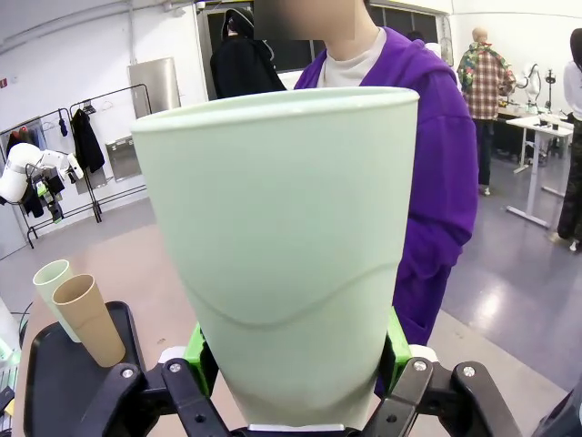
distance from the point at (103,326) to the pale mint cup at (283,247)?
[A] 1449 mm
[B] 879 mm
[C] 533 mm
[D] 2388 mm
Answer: C
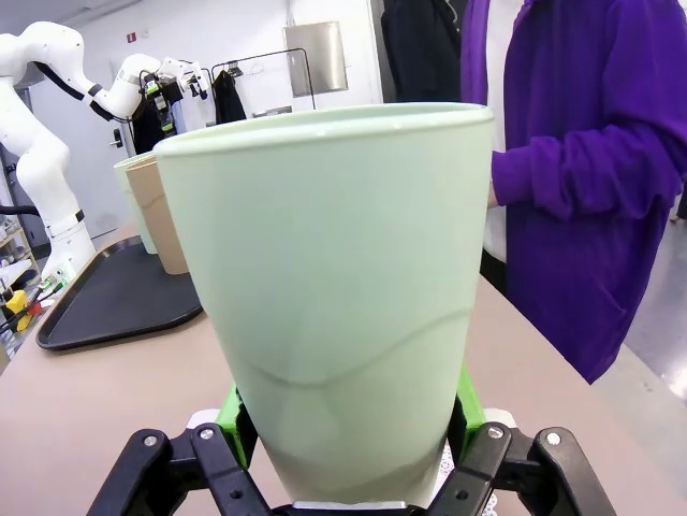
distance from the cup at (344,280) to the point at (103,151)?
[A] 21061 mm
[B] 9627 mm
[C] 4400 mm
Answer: C
